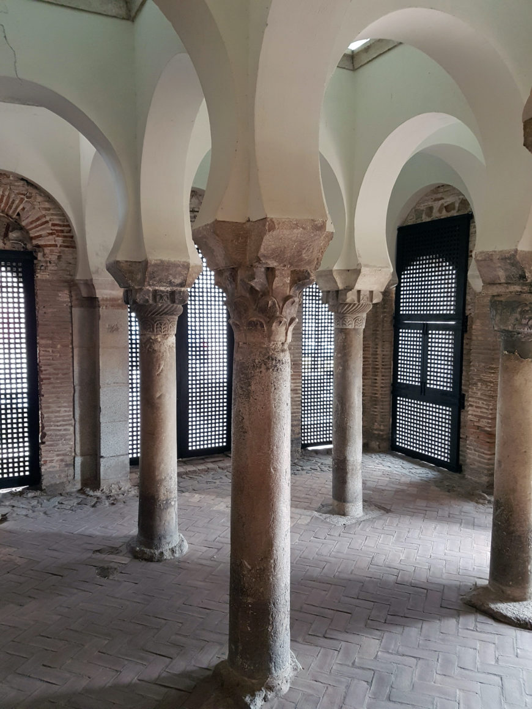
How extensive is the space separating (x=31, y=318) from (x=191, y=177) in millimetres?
3649

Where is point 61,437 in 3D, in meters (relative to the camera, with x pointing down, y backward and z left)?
(1.26, -8.05, 3.11)

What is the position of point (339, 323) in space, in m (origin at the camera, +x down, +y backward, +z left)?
(-0.42, -7.04, -0.98)

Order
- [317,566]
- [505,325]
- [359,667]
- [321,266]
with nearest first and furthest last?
[359,667] < [505,325] < [317,566] < [321,266]

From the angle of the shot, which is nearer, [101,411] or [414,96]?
[414,96]

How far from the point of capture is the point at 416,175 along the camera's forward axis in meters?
9.35

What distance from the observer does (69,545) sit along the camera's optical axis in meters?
6.26

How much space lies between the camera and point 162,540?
5902 millimetres

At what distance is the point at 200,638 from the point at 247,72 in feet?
14.0

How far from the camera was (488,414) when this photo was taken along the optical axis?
843 centimetres

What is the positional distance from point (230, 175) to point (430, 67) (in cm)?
346

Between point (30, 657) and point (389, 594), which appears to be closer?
point (30, 657)

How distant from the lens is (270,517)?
3557 millimetres

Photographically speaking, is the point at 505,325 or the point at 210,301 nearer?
the point at 505,325

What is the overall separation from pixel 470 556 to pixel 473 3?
5.37 meters

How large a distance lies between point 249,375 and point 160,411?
2.58 metres

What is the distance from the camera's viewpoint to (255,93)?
123 inches

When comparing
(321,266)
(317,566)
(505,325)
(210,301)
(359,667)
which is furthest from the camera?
(210,301)

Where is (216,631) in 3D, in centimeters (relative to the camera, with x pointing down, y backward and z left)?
(237, -454, 42)

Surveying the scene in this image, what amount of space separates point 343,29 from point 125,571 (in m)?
5.33

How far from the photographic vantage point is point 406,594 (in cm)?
517

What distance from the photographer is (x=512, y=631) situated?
14.8 ft

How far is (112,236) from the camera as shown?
312 inches
